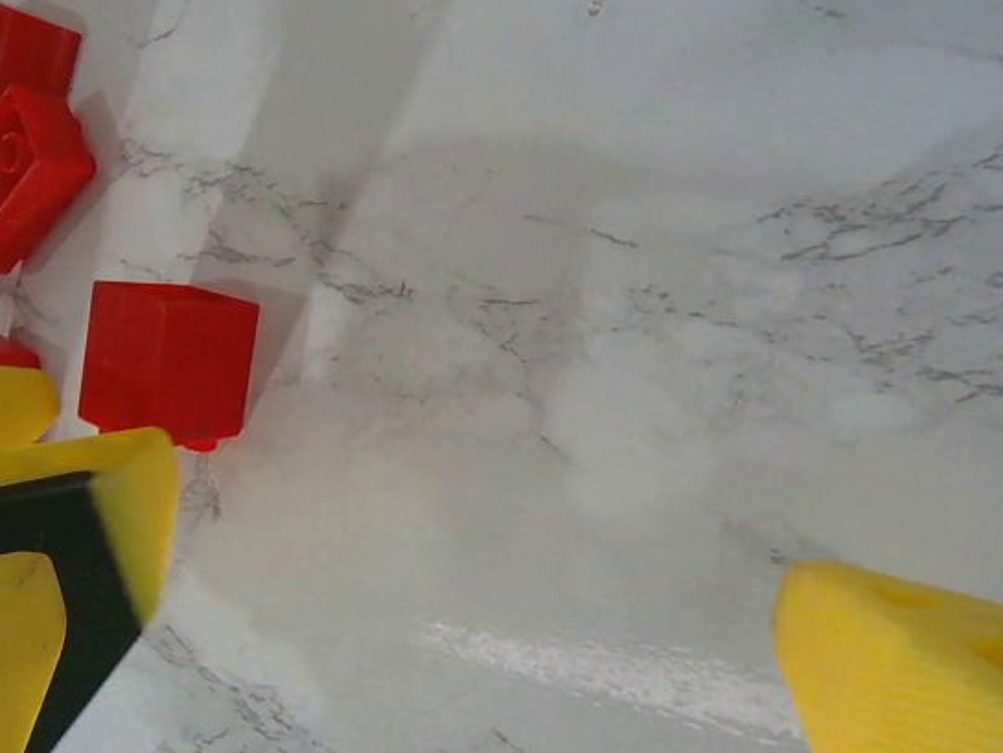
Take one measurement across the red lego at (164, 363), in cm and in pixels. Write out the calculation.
Physical span ≈ 4.3 cm
Opposite edges: (84, 353), (249, 375)
Span in pixels = sqrt((249 - 84)^2 + (375 - 353)^2) = 166 px
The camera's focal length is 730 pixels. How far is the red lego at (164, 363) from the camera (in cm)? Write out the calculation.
Depth = focal length * physical span / span in pixels = 730 * 4.3 / 166 = 18.9 cm
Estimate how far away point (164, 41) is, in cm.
22.5
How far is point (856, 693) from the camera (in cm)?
7.8
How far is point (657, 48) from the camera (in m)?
0.143
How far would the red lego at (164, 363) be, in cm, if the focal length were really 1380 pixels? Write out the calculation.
Depth = focal length * physical span / span in pixels = 1380 * 4.3 / 166 = 35.7 cm
